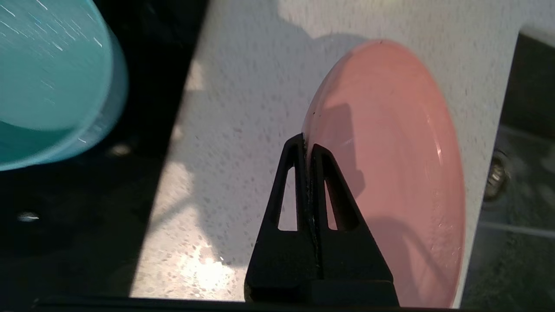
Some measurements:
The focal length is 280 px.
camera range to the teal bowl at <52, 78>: 18.3 cm.
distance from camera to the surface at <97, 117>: 14.7 cm.
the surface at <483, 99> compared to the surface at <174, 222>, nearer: The surface at <174, 222>.
